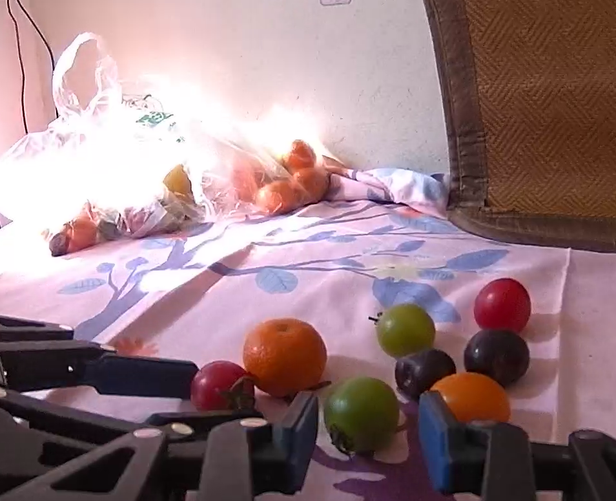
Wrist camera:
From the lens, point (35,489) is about 6.1 cm away.
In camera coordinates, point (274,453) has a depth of 9.2 cm.
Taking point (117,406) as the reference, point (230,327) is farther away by 5.7 cm.
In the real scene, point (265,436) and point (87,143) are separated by 46.5 cm, point to point.
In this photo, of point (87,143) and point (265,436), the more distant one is point (87,143).
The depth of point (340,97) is 48.6 cm.
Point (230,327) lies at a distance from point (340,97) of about 30.3 cm.
